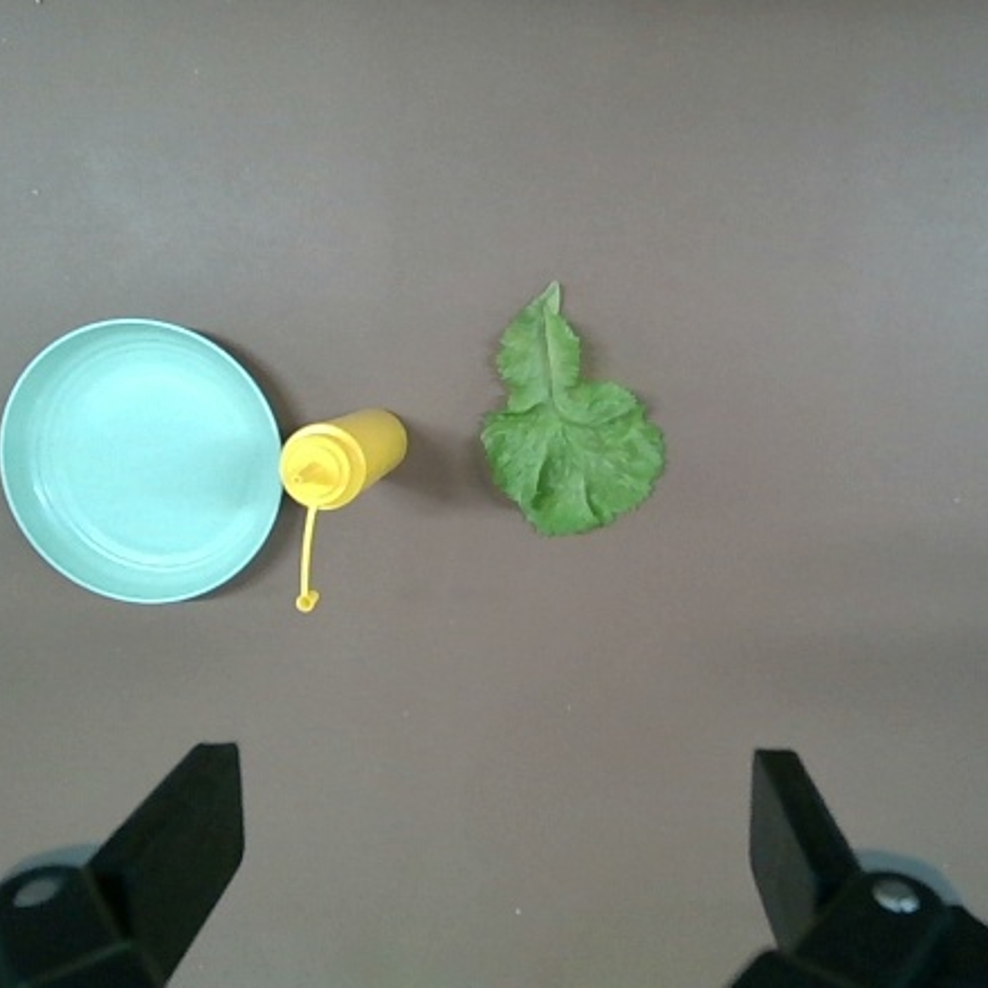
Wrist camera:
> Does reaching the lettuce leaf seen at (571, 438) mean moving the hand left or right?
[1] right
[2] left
1
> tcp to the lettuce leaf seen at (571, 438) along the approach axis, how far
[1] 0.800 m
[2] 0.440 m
2
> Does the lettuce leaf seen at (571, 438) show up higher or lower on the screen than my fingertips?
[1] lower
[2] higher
2
